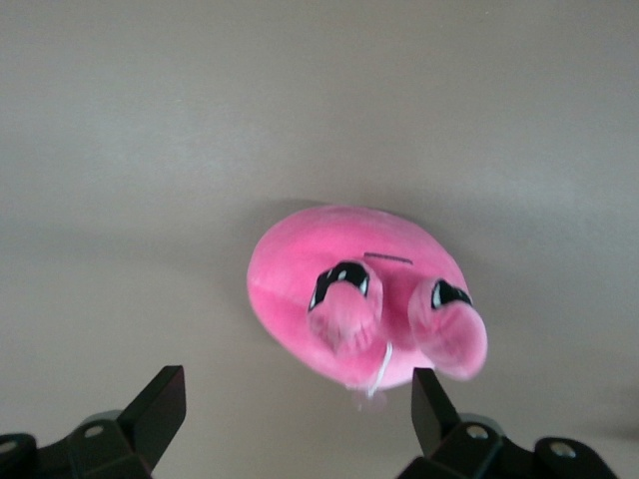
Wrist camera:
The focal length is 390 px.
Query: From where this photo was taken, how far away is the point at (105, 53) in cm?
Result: 36.1
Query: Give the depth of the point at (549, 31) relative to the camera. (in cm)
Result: 36.7
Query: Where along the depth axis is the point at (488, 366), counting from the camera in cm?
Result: 42.7
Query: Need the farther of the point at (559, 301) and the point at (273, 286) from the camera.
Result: point at (559, 301)
